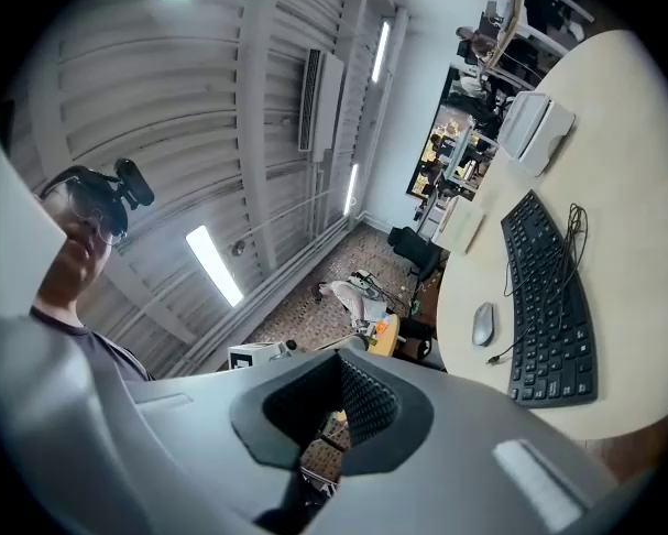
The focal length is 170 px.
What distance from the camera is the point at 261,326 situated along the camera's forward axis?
271.8 cm

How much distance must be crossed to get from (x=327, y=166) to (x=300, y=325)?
2977 mm

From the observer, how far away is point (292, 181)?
2.64 metres

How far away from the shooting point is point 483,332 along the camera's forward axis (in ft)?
0.88

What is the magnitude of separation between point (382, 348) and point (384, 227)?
4269mm

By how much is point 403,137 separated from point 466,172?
5.640 feet

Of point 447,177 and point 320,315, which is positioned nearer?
point 447,177

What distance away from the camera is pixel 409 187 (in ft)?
13.22

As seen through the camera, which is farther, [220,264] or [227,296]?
[227,296]

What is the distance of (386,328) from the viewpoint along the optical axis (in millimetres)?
1348

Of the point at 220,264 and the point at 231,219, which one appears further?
the point at 231,219

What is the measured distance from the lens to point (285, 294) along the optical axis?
316.0 cm

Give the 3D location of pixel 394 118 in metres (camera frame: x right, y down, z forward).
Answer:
(1.426, -3.607, 3.068)

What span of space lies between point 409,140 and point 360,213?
2447 mm

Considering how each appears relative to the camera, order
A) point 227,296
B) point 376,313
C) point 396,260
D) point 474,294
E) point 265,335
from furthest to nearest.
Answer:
1. point 396,260
2. point 265,335
3. point 227,296
4. point 376,313
5. point 474,294

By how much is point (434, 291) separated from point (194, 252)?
3483mm

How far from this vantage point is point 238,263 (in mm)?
2509

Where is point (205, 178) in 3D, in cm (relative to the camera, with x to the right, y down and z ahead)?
(-140.3, -95.9, 143.1)

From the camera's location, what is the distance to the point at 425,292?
319.4cm

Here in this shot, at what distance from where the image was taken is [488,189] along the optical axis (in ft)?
1.68

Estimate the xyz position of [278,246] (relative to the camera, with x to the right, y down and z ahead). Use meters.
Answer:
(-1.092, -0.426, 3.209)

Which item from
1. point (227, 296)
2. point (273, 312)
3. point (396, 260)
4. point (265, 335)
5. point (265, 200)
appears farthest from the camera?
point (396, 260)

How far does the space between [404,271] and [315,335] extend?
108.49 inches
